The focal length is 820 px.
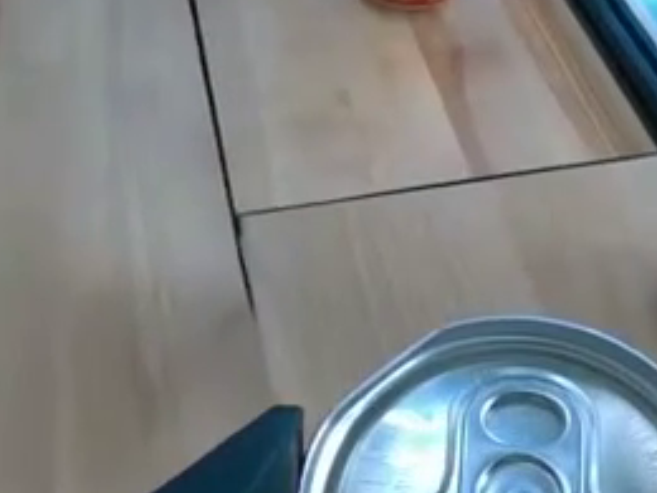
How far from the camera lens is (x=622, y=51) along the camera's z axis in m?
0.416

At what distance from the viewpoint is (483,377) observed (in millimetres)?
109

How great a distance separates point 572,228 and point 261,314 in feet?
0.382

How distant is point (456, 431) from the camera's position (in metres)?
0.104

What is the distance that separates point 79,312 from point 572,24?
30.6 cm

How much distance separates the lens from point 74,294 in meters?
0.339

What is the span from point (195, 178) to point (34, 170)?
0.070 m

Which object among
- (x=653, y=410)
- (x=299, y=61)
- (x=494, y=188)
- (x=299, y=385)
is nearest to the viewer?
(x=653, y=410)

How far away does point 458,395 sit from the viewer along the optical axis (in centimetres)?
10.8

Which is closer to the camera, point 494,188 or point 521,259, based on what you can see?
point 521,259

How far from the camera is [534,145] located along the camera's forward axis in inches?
15.40

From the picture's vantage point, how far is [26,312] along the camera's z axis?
1.094ft

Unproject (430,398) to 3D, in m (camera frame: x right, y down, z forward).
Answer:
(0.014, 0.020, 0.109)

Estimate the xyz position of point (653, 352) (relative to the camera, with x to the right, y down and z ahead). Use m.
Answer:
(0.106, 0.035, 0.255)

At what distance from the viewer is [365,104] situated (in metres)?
0.413

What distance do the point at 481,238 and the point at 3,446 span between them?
0.180 m

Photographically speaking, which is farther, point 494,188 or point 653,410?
point 494,188

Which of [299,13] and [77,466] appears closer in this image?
[77,466]

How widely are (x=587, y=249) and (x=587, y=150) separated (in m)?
0.118

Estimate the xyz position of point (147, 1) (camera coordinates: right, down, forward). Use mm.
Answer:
(-95, -132, 473)

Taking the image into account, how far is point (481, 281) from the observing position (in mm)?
278

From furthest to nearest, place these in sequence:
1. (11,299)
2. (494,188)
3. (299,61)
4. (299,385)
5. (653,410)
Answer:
(299,61)
(11,299)
(494,188)
(299,385)
(653,410)

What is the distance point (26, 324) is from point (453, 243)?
16.6cm
